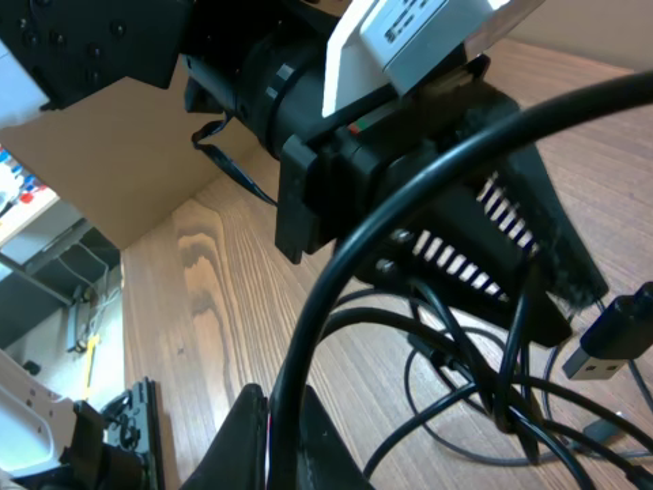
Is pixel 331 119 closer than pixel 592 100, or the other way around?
pixel 592 100

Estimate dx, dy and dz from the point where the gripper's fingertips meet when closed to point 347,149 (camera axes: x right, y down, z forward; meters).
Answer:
(0.017, -0.066, 0.049)

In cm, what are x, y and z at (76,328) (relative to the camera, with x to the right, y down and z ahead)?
(-130.9, 44.0, 218.3)

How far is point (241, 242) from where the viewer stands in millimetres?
723

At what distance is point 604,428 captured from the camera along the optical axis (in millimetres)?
350

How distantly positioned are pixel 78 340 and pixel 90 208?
159.2cm

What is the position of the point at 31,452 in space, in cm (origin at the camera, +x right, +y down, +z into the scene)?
(-25.5, 18.1, 35.5)

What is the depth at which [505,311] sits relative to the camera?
16.2 cm

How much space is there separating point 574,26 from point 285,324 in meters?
0.535

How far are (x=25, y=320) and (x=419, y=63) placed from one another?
305.9cm

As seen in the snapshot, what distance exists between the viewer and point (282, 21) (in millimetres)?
186

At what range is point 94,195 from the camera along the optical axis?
83.0 centimetres

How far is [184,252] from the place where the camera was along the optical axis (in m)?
0.790

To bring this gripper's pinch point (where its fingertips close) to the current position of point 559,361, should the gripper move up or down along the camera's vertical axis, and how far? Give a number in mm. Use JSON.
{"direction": "down", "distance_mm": 64}

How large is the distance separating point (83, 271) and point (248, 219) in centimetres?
203.5

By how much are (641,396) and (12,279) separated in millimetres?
2811

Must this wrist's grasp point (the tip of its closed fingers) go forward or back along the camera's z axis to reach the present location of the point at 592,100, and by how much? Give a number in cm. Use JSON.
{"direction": "back", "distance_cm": 1.8}

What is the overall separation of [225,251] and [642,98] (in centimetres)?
69.1

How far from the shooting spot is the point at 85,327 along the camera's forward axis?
215.1 cm

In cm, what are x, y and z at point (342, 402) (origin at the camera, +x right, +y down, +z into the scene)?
(1.5, 16.4, 46.5)

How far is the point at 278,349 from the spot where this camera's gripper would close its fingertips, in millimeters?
466

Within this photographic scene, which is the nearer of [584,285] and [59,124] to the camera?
[584,285]

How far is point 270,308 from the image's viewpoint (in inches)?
23.54

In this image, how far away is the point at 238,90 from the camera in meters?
0.186

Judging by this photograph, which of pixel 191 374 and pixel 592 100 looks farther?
pixel 191 374

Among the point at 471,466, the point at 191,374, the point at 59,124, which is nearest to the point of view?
the point at 471,466

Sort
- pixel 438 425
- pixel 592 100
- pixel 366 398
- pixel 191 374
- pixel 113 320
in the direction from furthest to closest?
pixel 113 320
pixel 191 374
pixel 366 398
pixel 438 425
pixel 592 100
